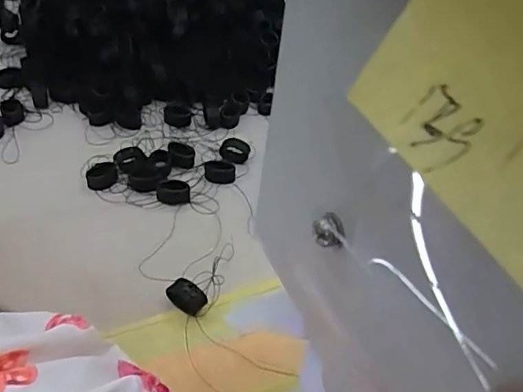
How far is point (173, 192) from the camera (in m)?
0.325
